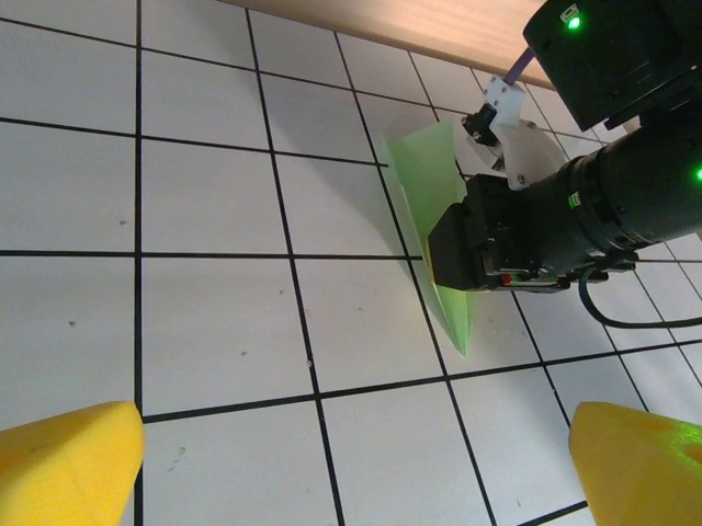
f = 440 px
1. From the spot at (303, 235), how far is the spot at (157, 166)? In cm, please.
around 11.4 centimetres
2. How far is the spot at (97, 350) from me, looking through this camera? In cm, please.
around 23.1 centimetres
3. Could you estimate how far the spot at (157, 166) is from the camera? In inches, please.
around 12.0 inches
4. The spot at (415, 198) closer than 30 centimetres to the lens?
no
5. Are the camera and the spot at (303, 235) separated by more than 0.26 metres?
yes
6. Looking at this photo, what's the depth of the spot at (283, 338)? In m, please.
around 0.277 metres
